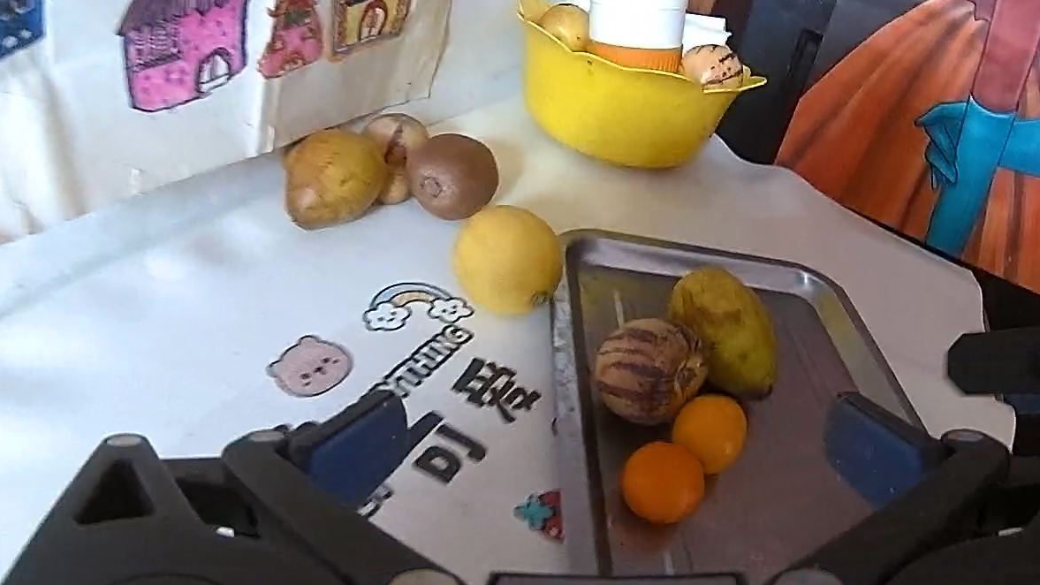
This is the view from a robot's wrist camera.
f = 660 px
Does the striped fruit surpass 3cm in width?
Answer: Yes.
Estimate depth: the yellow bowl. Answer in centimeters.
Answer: About 49.1cm.
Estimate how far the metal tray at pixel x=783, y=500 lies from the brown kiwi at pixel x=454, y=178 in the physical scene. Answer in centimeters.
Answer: About 25.4cm.
